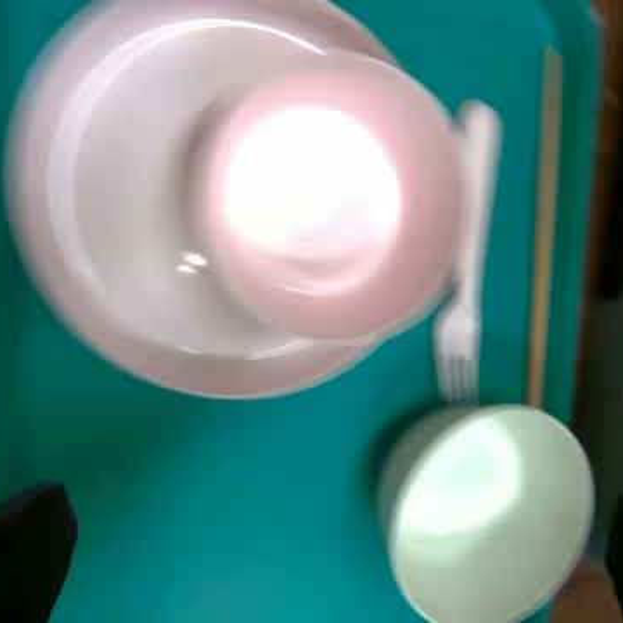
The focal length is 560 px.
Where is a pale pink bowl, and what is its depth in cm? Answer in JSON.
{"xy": [338, 279], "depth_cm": 28.4}
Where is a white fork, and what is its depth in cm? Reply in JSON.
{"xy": [457, 329], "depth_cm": 30.9}
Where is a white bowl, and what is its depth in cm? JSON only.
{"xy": [485, 483], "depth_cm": 33.0}
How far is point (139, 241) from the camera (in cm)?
25.5
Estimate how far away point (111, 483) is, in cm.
26.8
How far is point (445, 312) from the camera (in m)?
0.308
